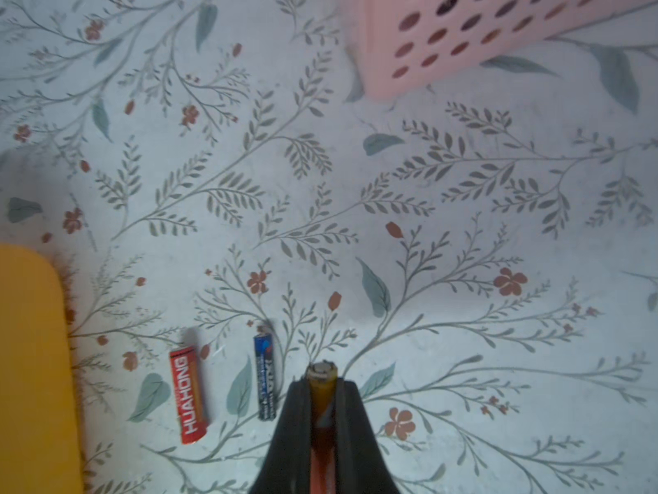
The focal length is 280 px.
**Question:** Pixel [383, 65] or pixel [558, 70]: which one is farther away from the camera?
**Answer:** pixel [558, 70]

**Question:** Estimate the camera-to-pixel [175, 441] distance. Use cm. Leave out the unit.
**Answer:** 16.8

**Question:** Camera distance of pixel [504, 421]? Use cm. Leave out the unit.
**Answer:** 14.4

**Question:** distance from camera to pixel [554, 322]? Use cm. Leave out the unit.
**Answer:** 14.3

